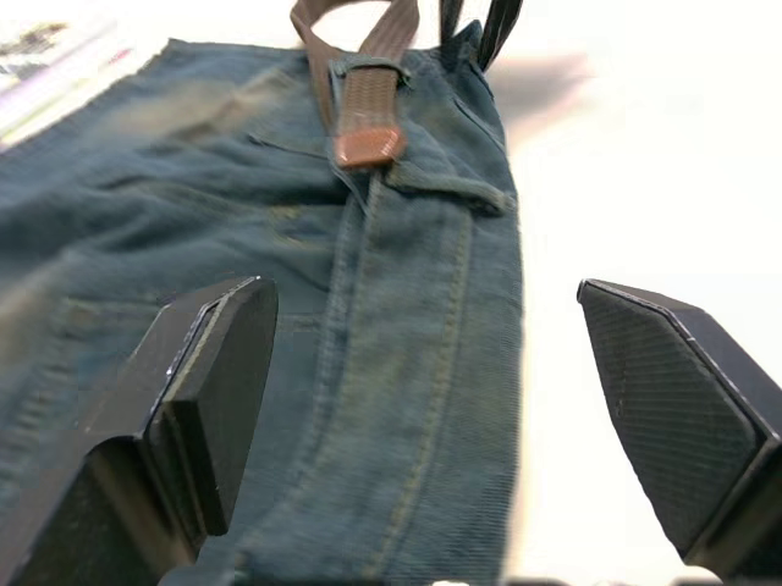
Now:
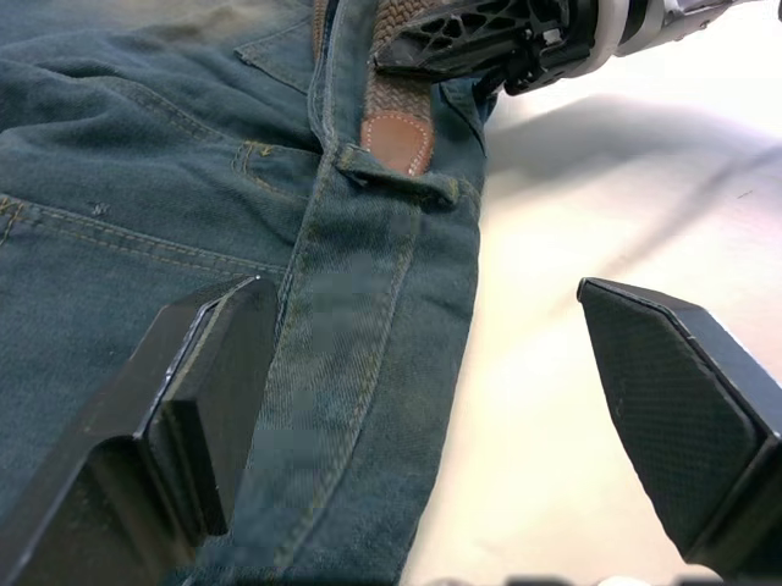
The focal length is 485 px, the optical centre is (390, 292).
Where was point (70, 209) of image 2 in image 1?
[127, 301]
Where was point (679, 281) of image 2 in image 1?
[724, 239]
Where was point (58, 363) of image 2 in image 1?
hidden
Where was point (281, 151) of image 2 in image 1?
[307, 211]
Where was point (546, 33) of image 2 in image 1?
moved
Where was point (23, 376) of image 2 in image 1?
hidden
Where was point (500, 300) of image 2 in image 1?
[547, 298]
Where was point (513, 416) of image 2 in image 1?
[590, 405]
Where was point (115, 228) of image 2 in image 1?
hidden
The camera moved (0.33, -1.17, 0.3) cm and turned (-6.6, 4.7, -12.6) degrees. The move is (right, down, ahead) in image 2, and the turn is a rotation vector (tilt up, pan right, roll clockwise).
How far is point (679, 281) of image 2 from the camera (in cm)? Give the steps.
In image 1: (724, 239)
Lens distortion: small
Without the rotation = (724, 239) rotated by (6.6, -4.7, 12.6) degrees = (681, 254)
Disparity in y = 254 − 281 = -27 px
Pixels from centre = 254 − 292 = -38 px
Depth = (focal length × move down − pixels from centre × move ahead) ÷ disparity = (485 × (-1.17) − (-38) × 0.3) ÷ (-27) = (-567.45 − (-11.4)) ÷ (-27) = -556.05 ÷ (-27) = 20.6 cm
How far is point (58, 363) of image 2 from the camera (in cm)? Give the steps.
In image 1: hidden, so can't triangulate
Depth ≈ 15.8 cm
